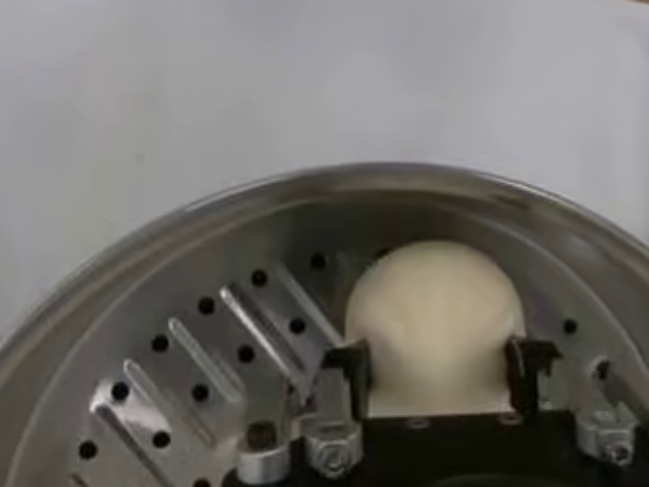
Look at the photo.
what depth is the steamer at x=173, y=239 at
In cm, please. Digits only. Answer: 20.2
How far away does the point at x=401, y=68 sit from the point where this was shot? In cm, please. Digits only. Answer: 41.4
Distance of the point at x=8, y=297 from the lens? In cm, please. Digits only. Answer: 40.7
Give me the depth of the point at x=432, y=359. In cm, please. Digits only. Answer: 21.8
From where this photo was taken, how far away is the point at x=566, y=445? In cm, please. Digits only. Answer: 15.0
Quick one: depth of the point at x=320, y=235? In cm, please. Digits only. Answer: 26.1
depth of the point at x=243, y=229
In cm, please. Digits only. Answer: 25.7
